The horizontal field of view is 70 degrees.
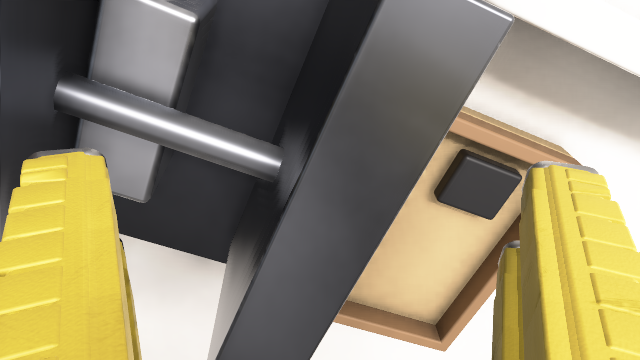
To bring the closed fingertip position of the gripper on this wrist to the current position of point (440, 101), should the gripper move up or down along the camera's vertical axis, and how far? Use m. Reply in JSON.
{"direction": "up", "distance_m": 0.036}

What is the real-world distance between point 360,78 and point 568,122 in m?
0.232

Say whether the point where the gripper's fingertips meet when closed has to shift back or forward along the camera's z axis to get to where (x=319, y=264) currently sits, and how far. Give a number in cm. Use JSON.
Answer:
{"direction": "forward", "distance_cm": 3.1}

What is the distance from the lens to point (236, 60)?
0.251 meters

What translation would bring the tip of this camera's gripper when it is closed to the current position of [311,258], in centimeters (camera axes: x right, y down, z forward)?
(-0.3, 1.9, 2.9)

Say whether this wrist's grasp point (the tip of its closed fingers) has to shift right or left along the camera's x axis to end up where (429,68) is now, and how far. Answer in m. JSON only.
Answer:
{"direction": "right", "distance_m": 0.034}

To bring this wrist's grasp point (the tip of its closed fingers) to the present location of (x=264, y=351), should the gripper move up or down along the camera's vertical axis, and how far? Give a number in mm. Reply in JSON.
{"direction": "down", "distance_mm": 64}

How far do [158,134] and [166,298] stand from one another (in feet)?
0.728

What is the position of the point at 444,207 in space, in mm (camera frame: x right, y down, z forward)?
(87, 19, 321)

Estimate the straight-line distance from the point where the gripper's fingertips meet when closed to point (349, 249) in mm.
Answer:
34

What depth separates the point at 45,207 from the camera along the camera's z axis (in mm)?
102

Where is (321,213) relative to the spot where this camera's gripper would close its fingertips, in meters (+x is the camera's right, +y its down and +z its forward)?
(0.001, 0.001, 0.019)

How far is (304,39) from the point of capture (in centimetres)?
24.7

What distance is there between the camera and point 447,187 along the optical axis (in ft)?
0.977

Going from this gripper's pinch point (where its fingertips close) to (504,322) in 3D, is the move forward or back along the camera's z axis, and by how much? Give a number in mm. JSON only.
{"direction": "back", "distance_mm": 25}

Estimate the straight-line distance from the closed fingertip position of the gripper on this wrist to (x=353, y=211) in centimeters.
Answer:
2.3

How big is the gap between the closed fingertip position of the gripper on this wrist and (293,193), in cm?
1.8

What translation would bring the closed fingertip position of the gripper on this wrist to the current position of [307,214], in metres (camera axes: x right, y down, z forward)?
(-0.004, 0.002, 0.019)

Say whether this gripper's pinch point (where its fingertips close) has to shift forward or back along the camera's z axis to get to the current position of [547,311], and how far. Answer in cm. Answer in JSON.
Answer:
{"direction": "back", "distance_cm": 6.2}

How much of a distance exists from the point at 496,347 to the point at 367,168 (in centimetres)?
6.7
